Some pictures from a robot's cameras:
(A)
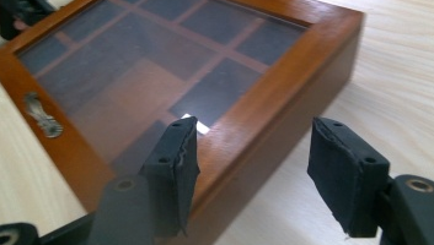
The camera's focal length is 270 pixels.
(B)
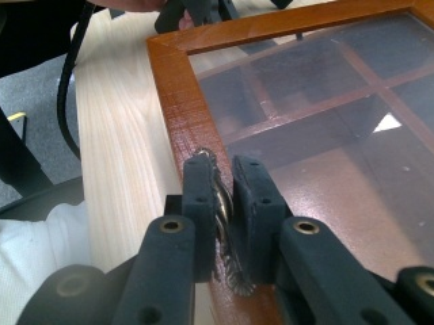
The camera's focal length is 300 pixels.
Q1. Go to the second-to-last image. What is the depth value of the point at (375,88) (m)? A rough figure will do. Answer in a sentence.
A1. The point at (375,88) sits about 0.20 m away.

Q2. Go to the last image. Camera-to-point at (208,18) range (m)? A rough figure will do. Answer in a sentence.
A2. I'd estimate 0.25 m.

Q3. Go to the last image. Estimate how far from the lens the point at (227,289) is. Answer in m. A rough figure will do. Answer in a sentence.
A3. It's about 0.09 m away.

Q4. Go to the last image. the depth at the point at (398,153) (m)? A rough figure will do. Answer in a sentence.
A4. It's about 0.18 m away.

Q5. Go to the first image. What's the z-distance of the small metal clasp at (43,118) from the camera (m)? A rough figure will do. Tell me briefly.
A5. Around 0.18 m.

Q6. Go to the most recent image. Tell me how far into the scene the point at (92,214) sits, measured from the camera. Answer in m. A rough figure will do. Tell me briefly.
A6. Roughly 0.23 m.

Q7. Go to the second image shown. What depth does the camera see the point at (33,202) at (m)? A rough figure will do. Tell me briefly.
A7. About 0.43 m.

